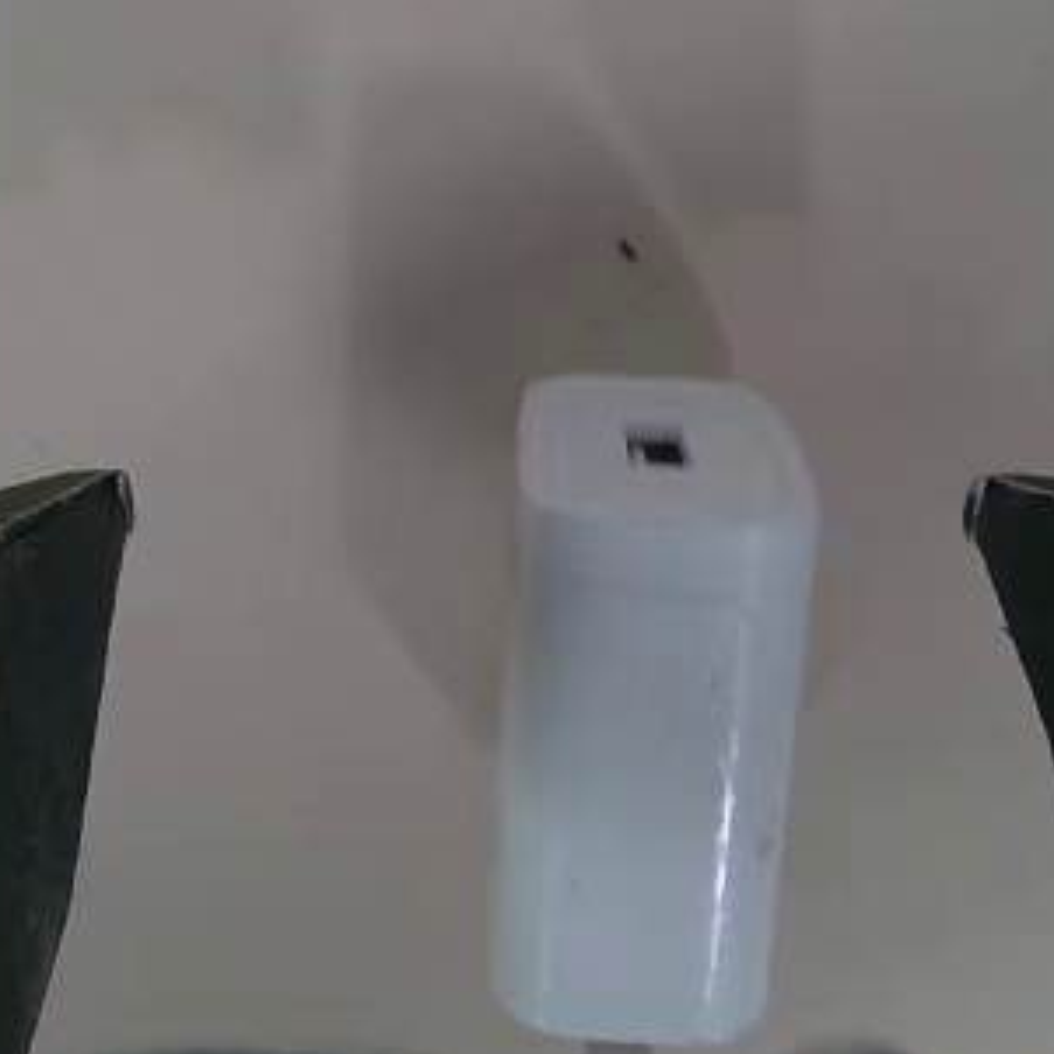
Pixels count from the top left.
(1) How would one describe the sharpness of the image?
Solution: The image is somewhat soft and blurry, with little fine detail.
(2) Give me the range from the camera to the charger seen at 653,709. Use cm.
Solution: 10.8cm
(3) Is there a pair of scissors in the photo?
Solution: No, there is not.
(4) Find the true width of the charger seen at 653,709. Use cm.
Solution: 2.3cm
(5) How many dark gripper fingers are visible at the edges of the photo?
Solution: Two dark gripper fingers are visible.
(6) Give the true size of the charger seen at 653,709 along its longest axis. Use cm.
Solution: 5.8cm
